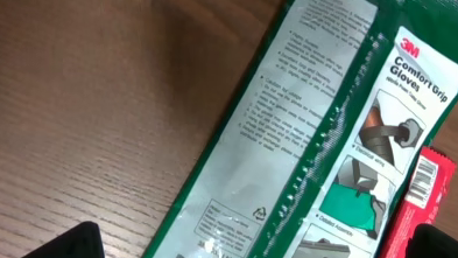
With a dark bar growing down from the image's top, would the green glove package stay uncovered longer than the red packet seen at (x=437, y=167)?
[A] yes [B] no
B
In the camera's view, which way, right or left, should the green glove package be pushed to move it away from the gripper?
[A] left [B] right
B
